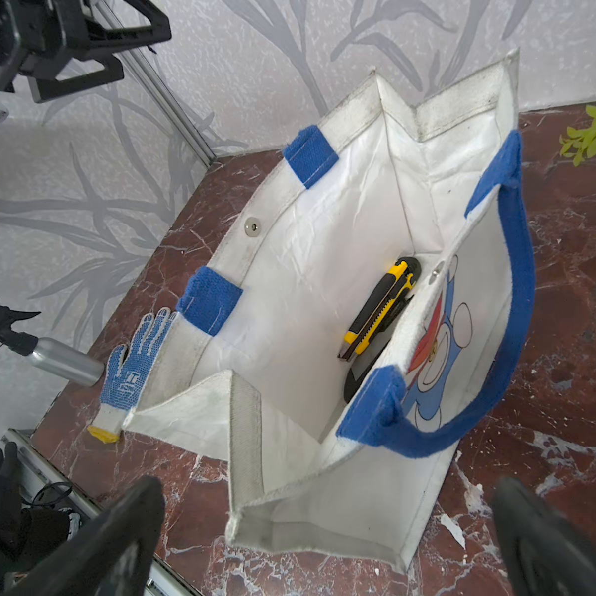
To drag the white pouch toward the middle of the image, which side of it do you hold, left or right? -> left
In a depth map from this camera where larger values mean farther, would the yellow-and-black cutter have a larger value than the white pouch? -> yes
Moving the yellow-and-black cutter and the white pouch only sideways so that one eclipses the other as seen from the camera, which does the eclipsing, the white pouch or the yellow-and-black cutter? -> the white pouch
